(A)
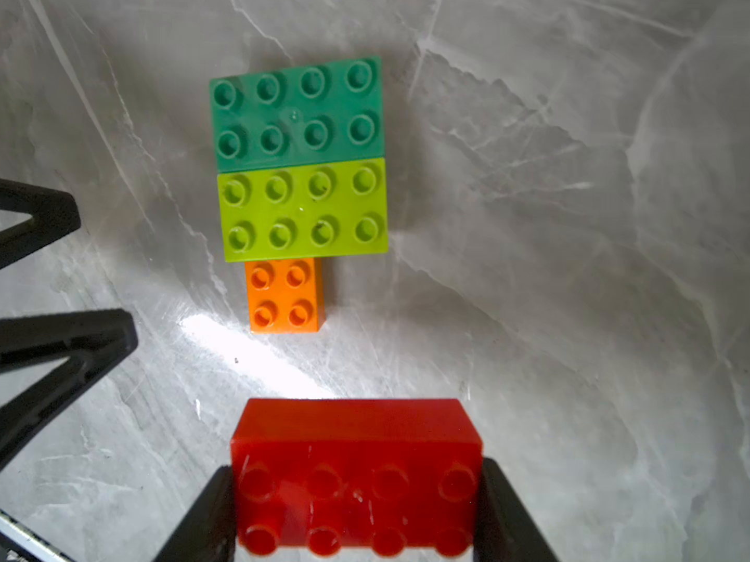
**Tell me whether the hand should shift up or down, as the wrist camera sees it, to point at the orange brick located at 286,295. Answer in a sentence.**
It has to go up to point at the orange brick located at 286,295.

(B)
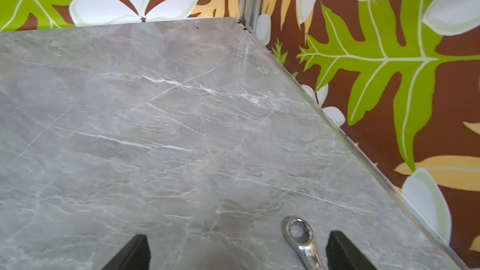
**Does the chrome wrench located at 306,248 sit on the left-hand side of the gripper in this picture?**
No

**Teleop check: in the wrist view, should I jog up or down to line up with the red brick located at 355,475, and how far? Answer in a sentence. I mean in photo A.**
You need 0.011 meters up.

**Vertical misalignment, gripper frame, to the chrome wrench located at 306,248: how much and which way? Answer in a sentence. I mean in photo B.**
Move 0.082 meters down.

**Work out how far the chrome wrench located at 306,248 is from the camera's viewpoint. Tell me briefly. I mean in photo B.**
Depth: 0.183 meters.

